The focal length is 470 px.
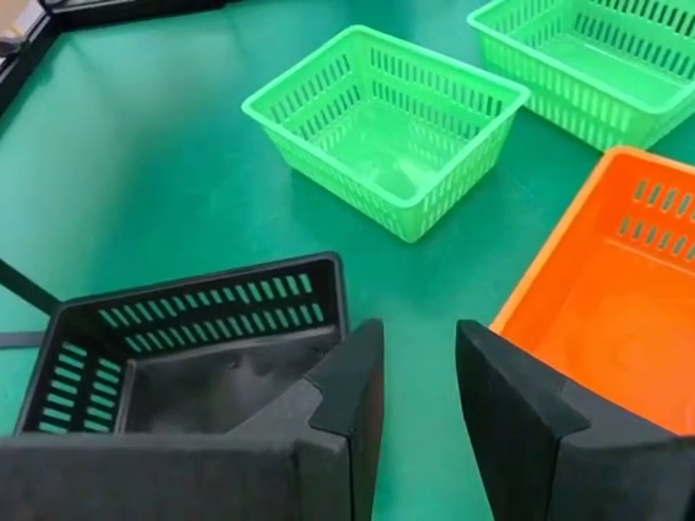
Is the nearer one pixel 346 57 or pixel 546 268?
pixel 546 268

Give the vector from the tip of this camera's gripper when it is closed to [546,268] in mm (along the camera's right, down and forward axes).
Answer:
(75, -17, 101)

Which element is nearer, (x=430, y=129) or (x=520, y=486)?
(x=520, y=486)

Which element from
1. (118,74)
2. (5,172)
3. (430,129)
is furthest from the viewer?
(118,74)

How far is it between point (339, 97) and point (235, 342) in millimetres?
202

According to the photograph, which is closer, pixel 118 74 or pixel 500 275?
pixel 500 275

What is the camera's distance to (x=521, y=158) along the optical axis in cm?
31.8

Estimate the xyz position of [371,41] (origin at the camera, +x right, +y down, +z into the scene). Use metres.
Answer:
(0.018, -0.159, 0.341)

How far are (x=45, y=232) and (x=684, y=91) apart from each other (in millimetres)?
450

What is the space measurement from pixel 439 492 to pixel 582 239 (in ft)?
0.48

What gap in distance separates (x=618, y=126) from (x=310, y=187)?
205 mm

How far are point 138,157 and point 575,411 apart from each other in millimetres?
422

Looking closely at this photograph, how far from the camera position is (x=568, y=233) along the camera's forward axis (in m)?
0.22

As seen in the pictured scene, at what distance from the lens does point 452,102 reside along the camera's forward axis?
0.32m

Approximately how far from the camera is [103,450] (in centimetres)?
3.6

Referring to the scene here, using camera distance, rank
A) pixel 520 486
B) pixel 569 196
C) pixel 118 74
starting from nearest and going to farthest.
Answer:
1. pixel 520 486
2. pixel 569 196
3. pixel 118 74

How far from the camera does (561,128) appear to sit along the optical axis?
32.1cm

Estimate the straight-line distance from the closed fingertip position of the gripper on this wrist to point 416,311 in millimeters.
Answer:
167

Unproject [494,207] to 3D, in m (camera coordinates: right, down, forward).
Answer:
(0.096, -0.034, 0.301)

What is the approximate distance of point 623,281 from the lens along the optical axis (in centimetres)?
25.0

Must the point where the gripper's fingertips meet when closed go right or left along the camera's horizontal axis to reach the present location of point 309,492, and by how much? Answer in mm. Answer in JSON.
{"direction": "left", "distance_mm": 20}

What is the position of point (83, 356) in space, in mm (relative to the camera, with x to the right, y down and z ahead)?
(-141, 52, 257)

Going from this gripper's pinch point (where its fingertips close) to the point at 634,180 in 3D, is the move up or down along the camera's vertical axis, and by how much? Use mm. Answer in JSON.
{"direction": "up", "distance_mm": 62}

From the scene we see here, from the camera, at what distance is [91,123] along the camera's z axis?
0.46 metres

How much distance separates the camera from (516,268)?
0.28 meters

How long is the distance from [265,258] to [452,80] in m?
0.17

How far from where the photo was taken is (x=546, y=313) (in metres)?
0.23
